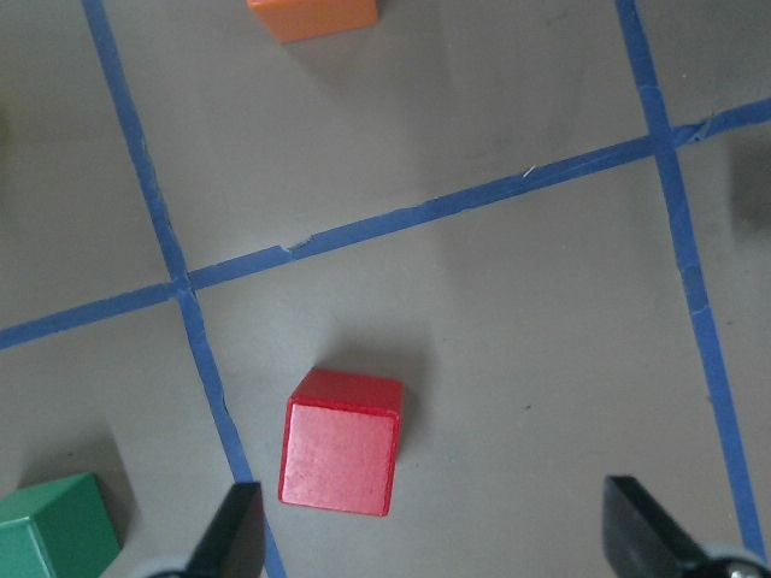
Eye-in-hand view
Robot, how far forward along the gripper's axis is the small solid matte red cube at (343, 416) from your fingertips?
Looks like 79 mm.
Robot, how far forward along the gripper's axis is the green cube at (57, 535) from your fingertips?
Looks like 96 mm.
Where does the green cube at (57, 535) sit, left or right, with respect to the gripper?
For the green cube at (57, 535), it's left.
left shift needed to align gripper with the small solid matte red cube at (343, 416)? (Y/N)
Y
